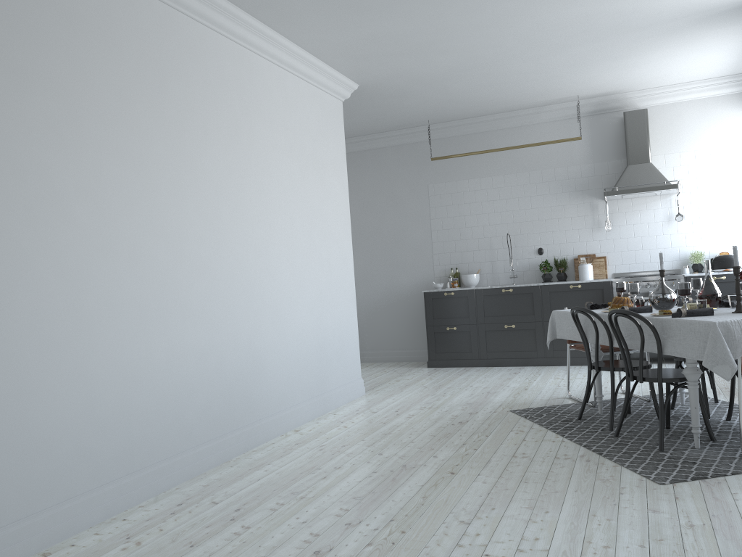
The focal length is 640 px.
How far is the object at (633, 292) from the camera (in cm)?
489.5
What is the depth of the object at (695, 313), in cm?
408.1
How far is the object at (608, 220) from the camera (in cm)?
818.3
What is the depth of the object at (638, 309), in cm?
467.1
